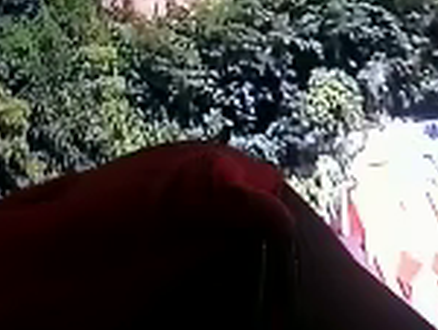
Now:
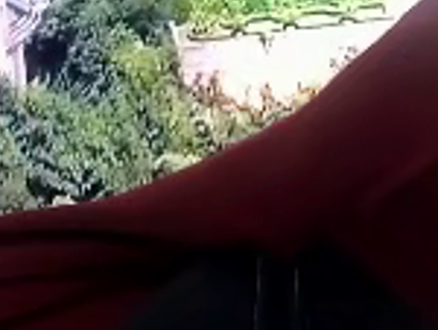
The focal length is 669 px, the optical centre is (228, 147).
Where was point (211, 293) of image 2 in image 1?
on the gripper
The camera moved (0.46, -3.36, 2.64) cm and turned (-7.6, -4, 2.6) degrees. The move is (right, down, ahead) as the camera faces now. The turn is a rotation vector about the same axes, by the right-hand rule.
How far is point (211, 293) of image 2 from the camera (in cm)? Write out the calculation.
In image 1: it moves with the camera, so can't triangulate
Depth ≈ 12.6 cm
